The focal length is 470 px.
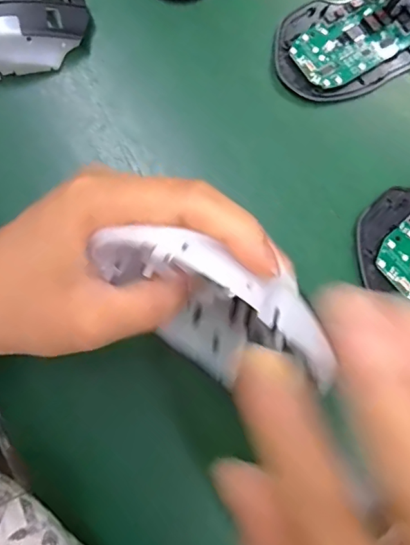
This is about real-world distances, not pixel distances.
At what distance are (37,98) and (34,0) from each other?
0.197 ft

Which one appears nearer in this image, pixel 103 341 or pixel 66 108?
pixel 103 341

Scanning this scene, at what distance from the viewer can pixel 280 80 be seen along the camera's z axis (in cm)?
29.6

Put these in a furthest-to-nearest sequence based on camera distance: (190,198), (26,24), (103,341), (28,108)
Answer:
(28,108) > (26,24) > (103,341) > (190,198)

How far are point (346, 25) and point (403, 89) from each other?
5.7 cm

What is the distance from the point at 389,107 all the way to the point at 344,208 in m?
0.076

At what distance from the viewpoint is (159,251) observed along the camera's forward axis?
0.158 meters

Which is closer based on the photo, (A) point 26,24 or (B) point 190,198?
(B) point 190,198

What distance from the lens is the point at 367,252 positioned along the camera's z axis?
0.286 metres

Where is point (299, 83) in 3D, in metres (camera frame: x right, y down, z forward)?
(0.062, -0.125, 0.295)

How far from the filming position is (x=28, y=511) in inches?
8.41

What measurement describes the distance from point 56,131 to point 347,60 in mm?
195

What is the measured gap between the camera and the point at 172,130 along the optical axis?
0.289 metres

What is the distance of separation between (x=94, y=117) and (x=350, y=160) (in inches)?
6.57

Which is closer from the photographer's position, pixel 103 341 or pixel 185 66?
pixel 103 341

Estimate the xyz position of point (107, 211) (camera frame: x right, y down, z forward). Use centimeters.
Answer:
(-3.4, -2.2, 16.2)

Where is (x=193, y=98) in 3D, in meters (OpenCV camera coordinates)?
(-0.008, -0.114, 0.291)

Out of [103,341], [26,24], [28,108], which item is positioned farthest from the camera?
[28,108]

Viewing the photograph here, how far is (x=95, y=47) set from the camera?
0.293 metres

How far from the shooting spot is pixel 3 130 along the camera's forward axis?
0.293m

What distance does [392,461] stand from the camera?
0.124 meters

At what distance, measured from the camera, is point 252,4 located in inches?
11.87

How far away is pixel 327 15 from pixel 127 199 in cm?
22.6
